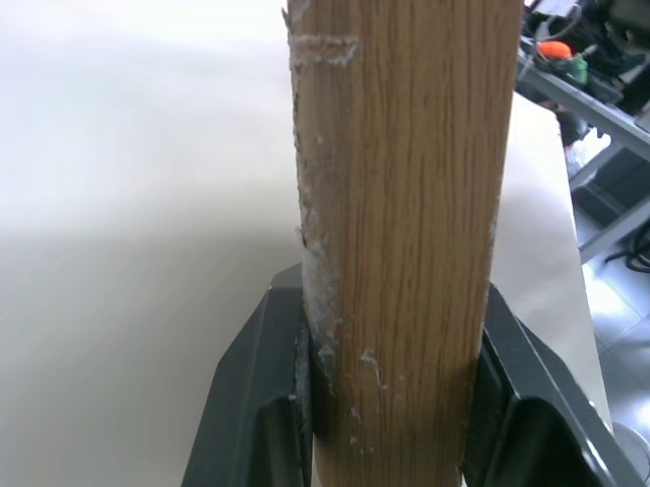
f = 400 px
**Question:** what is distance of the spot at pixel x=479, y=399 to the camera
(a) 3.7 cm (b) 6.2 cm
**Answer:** b

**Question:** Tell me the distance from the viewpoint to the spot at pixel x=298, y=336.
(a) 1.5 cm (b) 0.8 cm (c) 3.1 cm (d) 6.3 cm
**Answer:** d

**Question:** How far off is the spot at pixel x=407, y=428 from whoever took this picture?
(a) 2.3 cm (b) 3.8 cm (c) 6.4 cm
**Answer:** c

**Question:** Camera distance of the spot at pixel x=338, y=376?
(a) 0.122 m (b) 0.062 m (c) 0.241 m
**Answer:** b

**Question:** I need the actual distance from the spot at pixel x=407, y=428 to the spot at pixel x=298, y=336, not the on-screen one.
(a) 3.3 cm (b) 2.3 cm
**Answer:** b

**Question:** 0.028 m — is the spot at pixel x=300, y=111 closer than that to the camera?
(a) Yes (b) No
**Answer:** b

